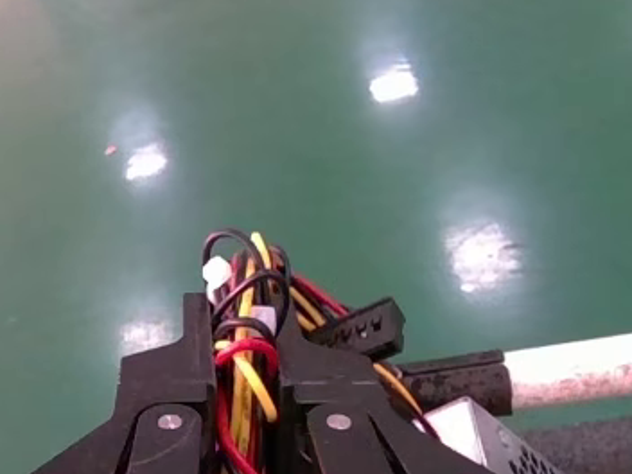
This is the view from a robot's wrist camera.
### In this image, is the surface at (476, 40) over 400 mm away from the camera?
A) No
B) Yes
B

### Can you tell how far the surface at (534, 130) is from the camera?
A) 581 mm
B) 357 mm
A

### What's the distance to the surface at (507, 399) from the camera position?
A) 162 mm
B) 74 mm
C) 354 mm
C

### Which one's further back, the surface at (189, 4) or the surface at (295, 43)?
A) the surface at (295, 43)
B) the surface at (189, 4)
B

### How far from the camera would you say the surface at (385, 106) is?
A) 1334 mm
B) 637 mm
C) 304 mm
B

